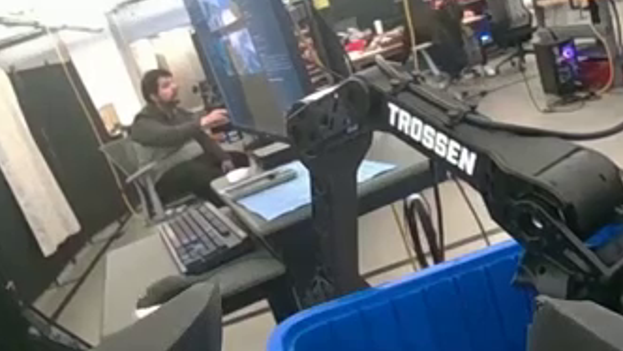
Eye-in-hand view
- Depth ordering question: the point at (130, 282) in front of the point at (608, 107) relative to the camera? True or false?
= True
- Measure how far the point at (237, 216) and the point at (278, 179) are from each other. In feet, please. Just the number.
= 0.5
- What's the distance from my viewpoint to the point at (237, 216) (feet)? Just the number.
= 4.2
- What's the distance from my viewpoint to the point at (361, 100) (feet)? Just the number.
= 1.7
